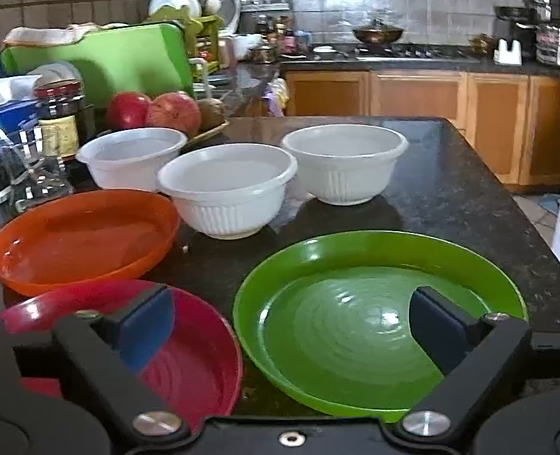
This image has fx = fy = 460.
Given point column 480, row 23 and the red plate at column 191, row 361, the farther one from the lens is point column 480, row 23.
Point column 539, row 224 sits 8 feet from the camera.
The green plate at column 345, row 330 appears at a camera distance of 1 foot.
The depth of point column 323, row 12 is 10 feet.
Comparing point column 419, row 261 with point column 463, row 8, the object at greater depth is point column 463, row 8.
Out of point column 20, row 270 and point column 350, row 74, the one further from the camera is point column 350, row 74.
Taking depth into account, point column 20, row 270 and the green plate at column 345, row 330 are 1 foot apart.
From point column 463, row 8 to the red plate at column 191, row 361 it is 11 feet.
